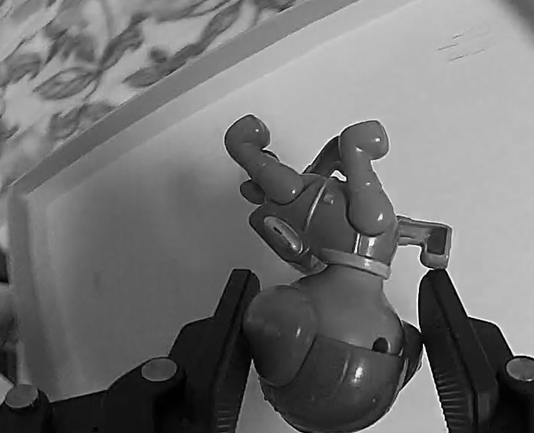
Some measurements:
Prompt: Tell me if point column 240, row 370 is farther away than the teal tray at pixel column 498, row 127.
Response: Nope

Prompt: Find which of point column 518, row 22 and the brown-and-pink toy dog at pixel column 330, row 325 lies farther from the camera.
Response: The more distant is point column 518, row 22.

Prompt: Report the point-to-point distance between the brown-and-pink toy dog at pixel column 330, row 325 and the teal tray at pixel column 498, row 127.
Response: Approximately 12.6 centimeters.

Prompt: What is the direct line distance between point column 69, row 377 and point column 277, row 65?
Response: About 18.8 centimeters, straight-line.

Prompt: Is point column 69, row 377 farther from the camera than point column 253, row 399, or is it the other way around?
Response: Probably point column 69, row 377.

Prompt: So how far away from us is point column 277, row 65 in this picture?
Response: I'd estimate 21.9 centimeters.

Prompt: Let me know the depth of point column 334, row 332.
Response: It's roughly 9.8 centimeters from the lens.

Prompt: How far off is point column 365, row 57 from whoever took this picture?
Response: It's 20.5 centimeters away.

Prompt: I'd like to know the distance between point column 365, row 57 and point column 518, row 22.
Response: 7.7 centimeters or so.

